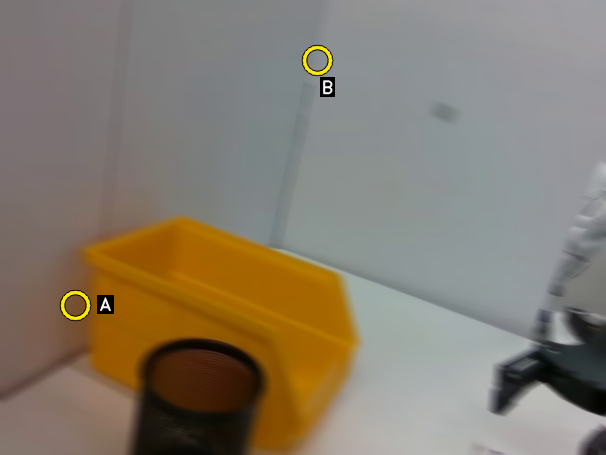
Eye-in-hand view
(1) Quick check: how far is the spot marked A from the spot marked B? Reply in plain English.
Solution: The spot marked B lies at a distance from the spot marked A of about 490 millimetres.
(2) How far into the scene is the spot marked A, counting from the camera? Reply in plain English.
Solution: The spot marked A has a depth from the camera of 520 millimetres.
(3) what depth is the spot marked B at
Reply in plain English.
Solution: From the lens, the spot marked B is about 824 millimetres away.
